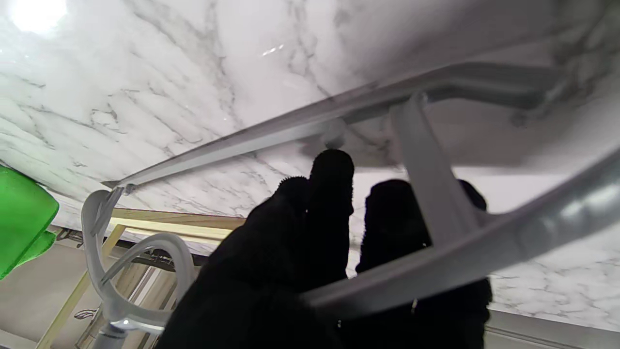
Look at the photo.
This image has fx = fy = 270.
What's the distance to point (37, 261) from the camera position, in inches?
About 31 inches from the camera.

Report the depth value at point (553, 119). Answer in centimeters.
I'd say 9 centimeters.

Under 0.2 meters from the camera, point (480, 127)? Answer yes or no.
yes

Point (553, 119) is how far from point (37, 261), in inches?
Close to 47 inches.

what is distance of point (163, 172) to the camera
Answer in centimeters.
Depth: 22 centimeters.

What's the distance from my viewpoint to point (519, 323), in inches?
Roughly 16 inches from the viewpoint.

